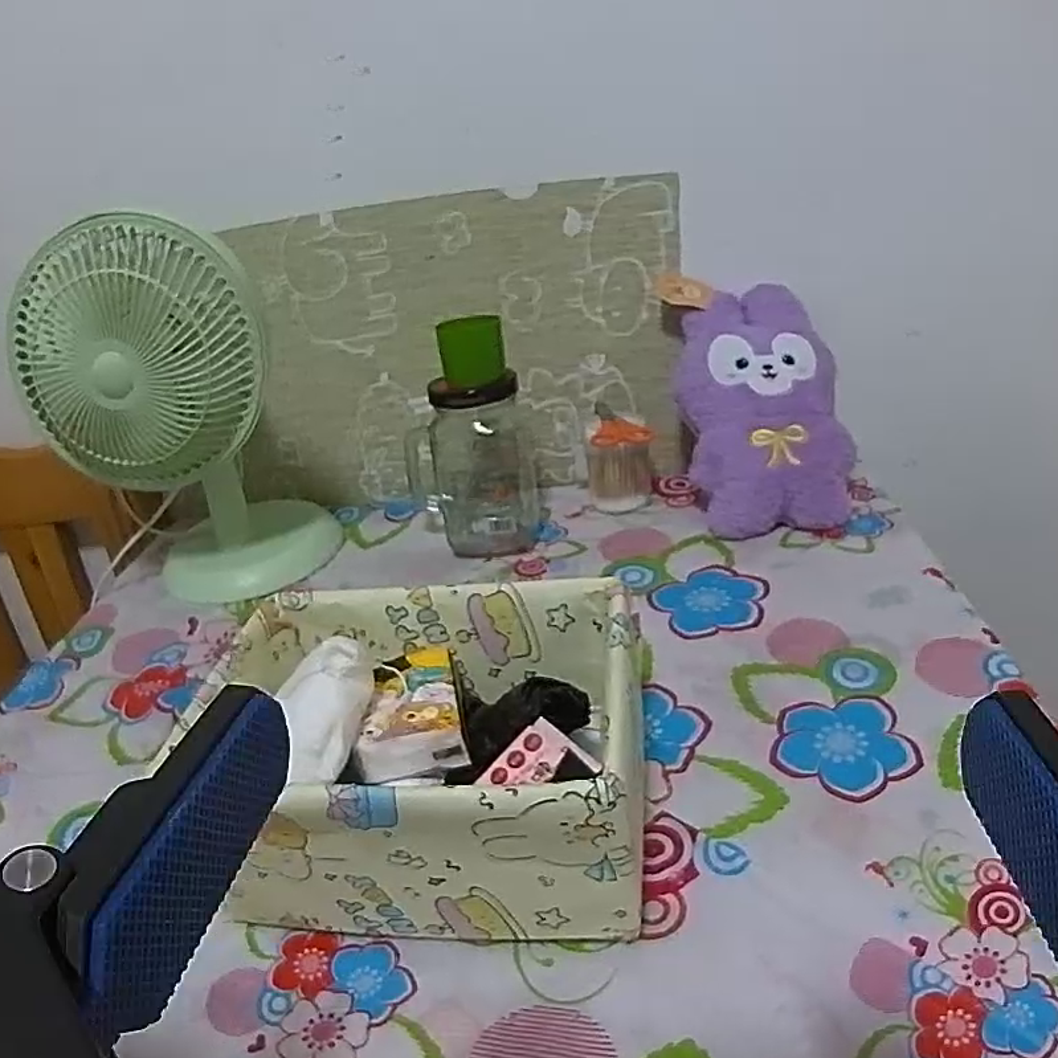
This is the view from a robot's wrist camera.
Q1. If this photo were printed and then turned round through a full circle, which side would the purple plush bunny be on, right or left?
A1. right

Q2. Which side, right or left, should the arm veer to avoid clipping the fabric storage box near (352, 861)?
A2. right

